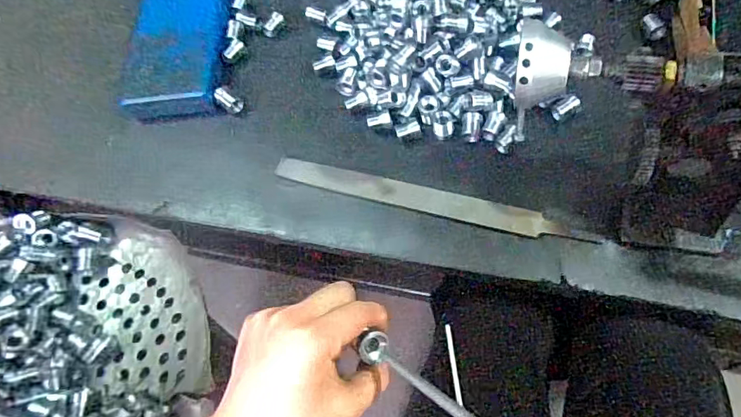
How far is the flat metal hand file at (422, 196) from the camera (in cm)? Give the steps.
Endpoints: (275, 166), (606, 240)
Real span: about 30.4 cm
Span in pixels = sqrt((606 - 275)^2 + (240 - 166)^2) = 339 px
Focal length: about 500 px
Depth = focal length * real span / span in pixels = 500 * 30.4 / 339 = 44.8 cm
